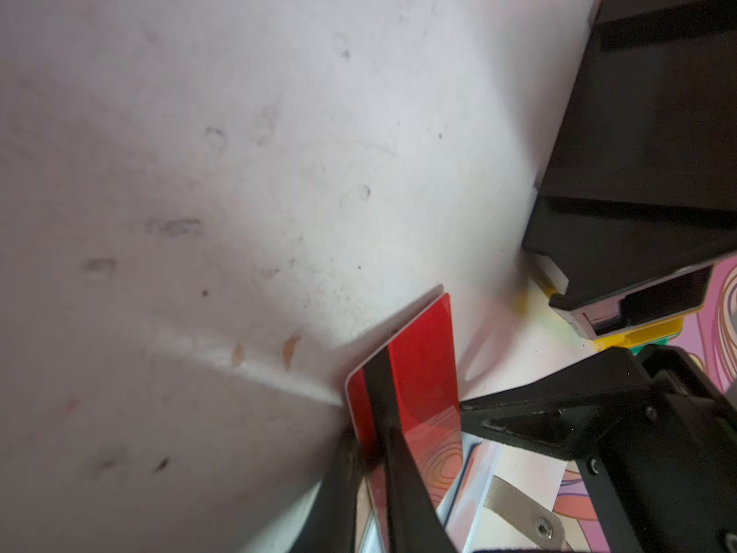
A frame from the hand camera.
1. The point at (227,486) nearer to the lens than the point at (615,320)? Return a boolean.
True
2. What's the camera depth reading for the point at (652,50)?
5.8 in.
3. Between the point at (325,323) and the point at (623,221), what's closest to the camera?
The point at (325,323).
4. depth of the point at (491,364)
6.9 in.
5. Compute the depth of the point at (512,205) in camera coordinates.
5.6 in.
